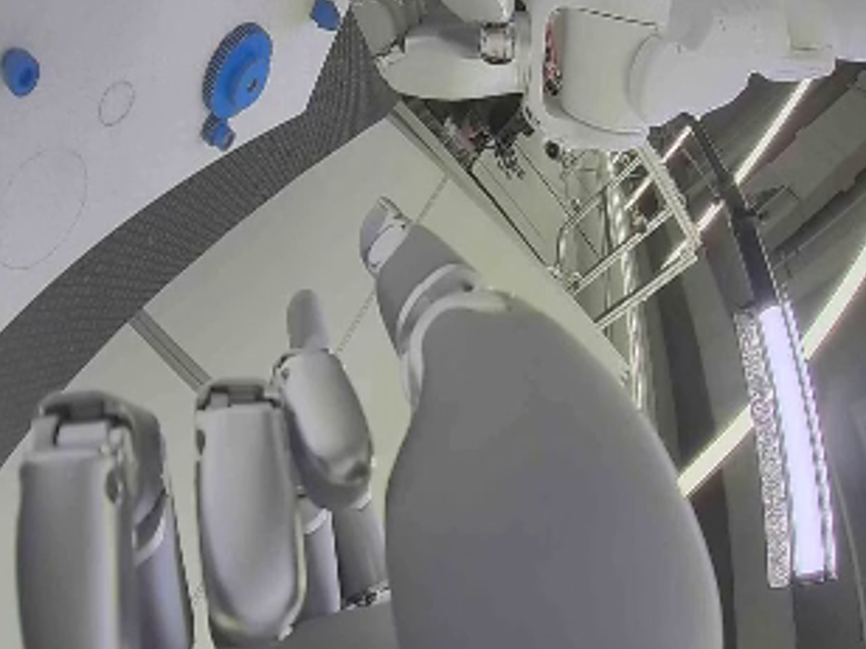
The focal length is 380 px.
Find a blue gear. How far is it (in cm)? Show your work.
Location: (240, 68)
Edge pixels: (222, 119), (253, 25)
Size in the image = sqrt((253 - 222)**2 + (119 - 25)**2) = 99 px
Real size ~ 5.9 cm
Depth = focal length * real size / size in the image = 380 * 5.9 / 99 = 22.6 cm
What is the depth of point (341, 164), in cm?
116.8
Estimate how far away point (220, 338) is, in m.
1.073
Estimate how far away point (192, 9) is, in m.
0.157
